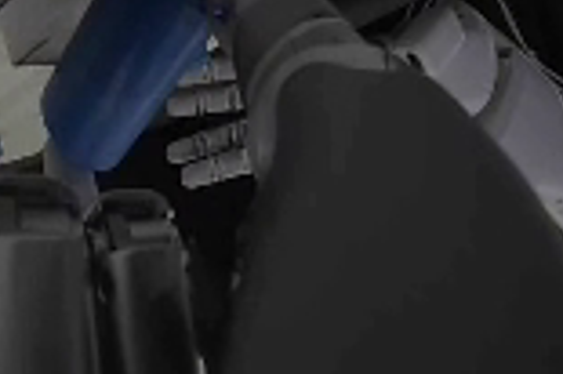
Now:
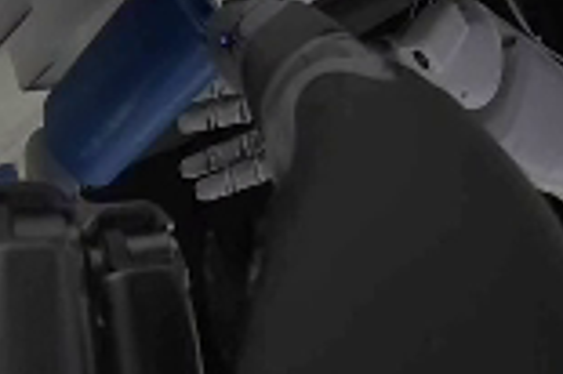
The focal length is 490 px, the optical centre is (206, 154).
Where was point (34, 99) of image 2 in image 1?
[24, 73]
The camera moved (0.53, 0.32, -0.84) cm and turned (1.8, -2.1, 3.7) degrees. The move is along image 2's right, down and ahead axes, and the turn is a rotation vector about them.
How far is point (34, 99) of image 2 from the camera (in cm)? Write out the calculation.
Match in image 1: (24, 73)
Lens distortion: too large to triangulate
Estimated depth ≈ 23.4 cm
